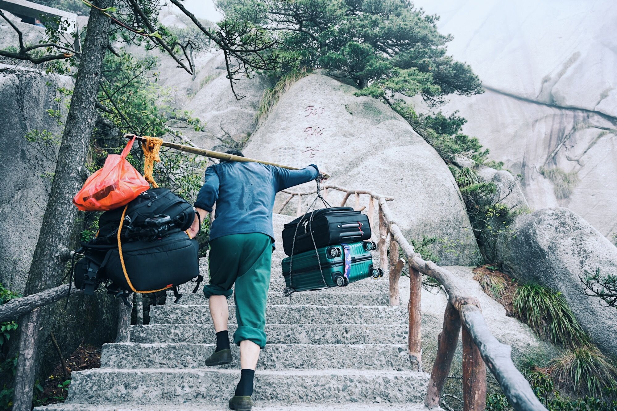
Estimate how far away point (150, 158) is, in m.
2.938
